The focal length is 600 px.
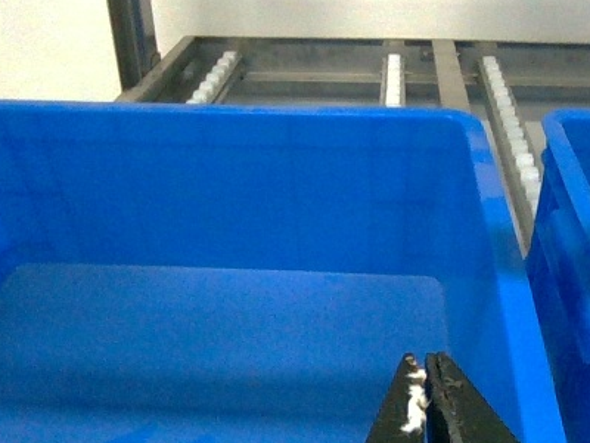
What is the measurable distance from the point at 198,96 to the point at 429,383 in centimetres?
86.3

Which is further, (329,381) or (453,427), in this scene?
(329,381)

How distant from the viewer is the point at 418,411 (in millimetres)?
80

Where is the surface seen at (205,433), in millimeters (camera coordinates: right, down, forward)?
(-61, 147, 420)

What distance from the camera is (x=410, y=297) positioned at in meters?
0.498

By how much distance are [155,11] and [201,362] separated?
77.5 centimetres

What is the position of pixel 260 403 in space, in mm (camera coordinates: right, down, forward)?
(-24, 132, 435)

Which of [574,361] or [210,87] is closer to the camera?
[574,361]

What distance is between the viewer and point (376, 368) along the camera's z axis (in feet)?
1.462

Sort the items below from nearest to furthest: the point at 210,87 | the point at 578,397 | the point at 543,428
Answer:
the point at 543,428 < the point at 578,397 < the point at 210,87

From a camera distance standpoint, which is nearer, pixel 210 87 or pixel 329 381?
pixel 329 381

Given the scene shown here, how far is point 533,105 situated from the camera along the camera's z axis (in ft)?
3.361

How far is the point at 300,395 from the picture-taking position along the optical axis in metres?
0.436

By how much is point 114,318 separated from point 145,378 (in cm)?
7.2

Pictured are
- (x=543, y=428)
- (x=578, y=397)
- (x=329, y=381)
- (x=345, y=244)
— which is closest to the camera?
(x=543, y=428)

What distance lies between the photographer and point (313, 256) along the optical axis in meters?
0.525

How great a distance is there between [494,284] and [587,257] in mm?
60

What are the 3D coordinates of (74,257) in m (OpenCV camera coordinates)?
(-0.195, 0.034, 0.565)

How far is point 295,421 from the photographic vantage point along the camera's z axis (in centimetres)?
41.9

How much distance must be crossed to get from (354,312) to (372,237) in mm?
65

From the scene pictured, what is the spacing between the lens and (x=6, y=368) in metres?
0.481

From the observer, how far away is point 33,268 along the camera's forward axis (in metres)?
0.568

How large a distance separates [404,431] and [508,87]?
3.032 ft
